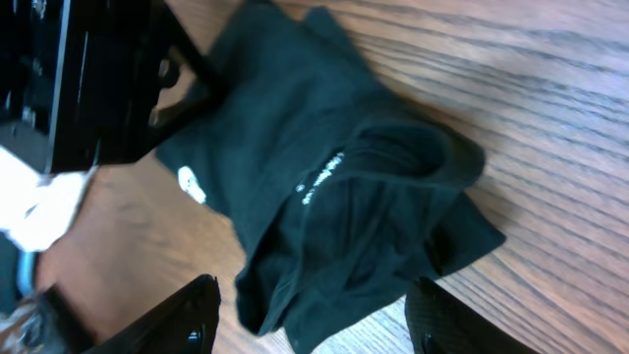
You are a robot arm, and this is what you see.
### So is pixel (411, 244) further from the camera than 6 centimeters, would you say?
Yep

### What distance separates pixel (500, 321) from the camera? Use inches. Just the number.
6.5

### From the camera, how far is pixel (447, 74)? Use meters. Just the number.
0.165

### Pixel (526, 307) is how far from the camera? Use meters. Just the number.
0.160

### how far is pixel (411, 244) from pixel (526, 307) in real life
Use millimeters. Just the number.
75

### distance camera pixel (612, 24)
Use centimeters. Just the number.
13.3

